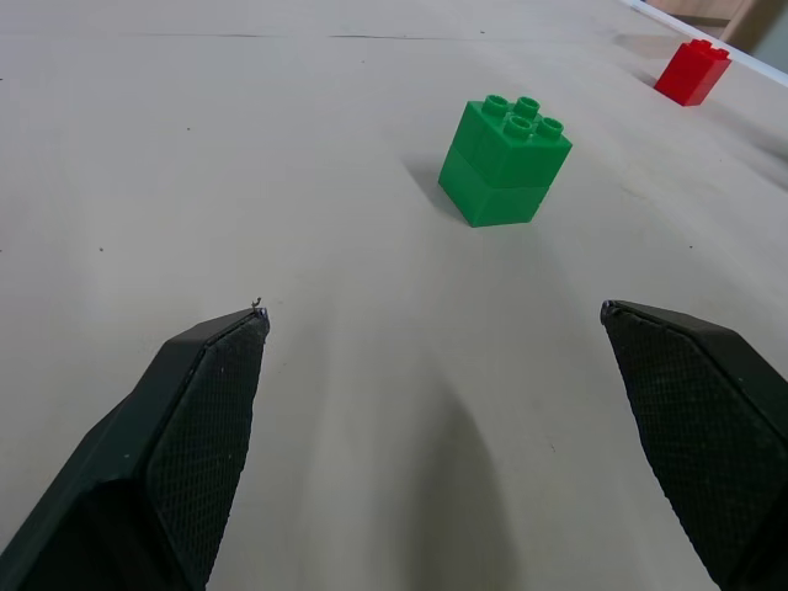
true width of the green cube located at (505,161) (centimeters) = 4.2
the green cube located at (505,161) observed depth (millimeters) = 173
